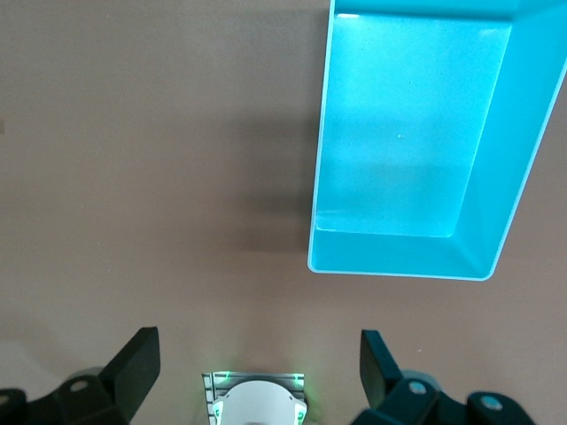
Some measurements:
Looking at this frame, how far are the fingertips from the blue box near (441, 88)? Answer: Around 16.4in, I'd say.
